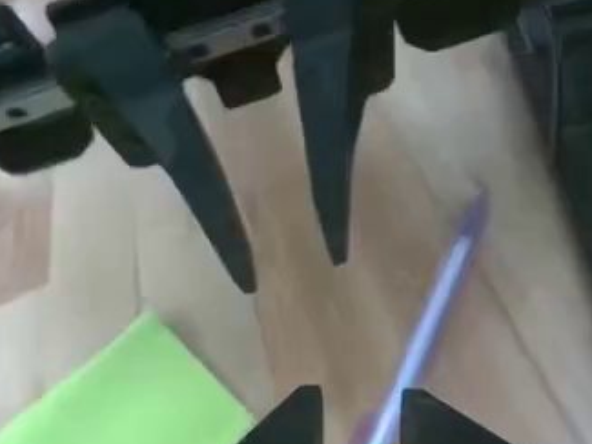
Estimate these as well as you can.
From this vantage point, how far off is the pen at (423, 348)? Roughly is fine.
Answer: 19 centimetres
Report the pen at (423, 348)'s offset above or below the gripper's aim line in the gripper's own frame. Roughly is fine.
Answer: 2 centimetres down
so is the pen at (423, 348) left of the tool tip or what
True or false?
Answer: false
